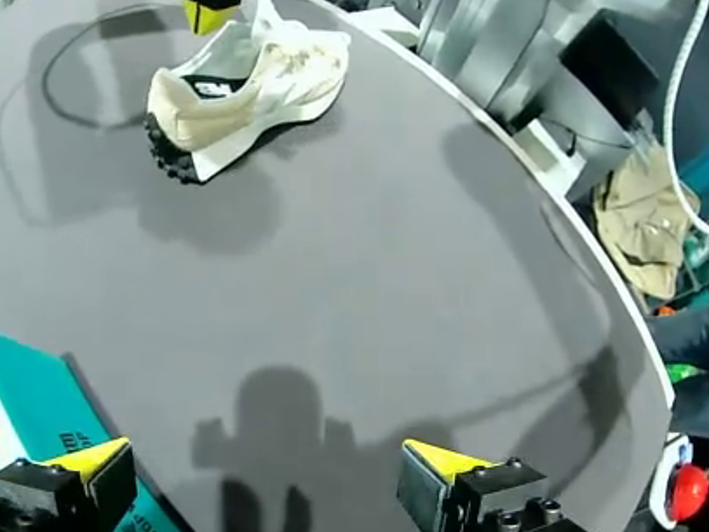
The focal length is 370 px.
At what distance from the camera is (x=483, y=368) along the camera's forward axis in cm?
35.3

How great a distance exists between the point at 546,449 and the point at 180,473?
0.378 m

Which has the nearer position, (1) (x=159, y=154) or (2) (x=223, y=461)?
(2) (x=223, y=461)

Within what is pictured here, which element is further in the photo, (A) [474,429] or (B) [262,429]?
(A) [474,429]

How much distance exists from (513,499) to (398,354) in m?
0.269

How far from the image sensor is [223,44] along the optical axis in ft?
1.044

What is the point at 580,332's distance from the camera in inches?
16.35

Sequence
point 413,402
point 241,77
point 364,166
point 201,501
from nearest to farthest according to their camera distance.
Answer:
point 201,501, point 413,402, point 241,77, point 364,166

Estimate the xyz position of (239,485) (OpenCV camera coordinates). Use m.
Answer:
(-0.088, 0.178, 0.250)

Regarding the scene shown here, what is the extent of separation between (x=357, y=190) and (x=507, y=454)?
320mm

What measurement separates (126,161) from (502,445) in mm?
503

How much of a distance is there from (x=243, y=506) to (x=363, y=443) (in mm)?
116

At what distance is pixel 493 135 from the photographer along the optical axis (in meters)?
0.517

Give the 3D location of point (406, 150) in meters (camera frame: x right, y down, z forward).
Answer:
(0.068, -0.143, 0.443)

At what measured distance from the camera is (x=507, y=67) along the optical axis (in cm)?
71.6

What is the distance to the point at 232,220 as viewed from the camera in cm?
34.3

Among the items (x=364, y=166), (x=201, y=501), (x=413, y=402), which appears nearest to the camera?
(x=201, y=501)

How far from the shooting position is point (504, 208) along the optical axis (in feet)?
1.486

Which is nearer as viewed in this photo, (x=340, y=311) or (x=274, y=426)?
(x=274, y=426)

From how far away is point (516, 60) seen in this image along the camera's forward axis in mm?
692

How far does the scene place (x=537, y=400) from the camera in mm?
358

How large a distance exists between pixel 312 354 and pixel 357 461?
10.2 cm

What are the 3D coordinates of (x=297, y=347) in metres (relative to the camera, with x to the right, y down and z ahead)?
(-0.049, 0.071, 0.310)
